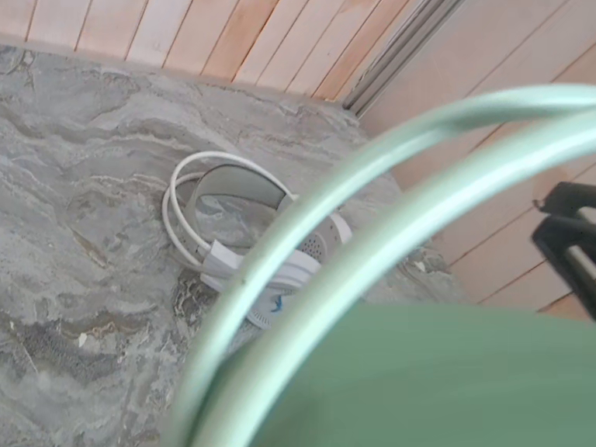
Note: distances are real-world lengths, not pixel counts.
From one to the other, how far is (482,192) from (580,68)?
33.86 inches

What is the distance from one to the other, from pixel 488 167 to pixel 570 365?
28 millimetres

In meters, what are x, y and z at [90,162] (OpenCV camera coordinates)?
(-0.236, -0.064, 0.553)

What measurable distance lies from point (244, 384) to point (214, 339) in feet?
0.058

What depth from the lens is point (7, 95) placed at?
1.735 feet

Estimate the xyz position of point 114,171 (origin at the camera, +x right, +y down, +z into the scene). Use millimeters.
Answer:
(-213, -55, 569)

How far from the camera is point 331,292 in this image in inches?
2.85

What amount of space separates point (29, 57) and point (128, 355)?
1.235ft

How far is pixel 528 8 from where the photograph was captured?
2.873ft

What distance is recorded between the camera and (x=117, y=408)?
42.3 centimetres

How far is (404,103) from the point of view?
1010 mm

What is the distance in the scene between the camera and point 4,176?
471 millimetres

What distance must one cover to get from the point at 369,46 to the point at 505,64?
8.41 inches

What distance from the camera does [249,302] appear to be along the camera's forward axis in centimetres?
8.9

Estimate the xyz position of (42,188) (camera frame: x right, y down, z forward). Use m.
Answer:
(-0.264, -0.033, 0.492)

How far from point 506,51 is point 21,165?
0.740 metres

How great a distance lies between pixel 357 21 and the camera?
0.915 meters

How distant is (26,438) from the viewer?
362 millimetres
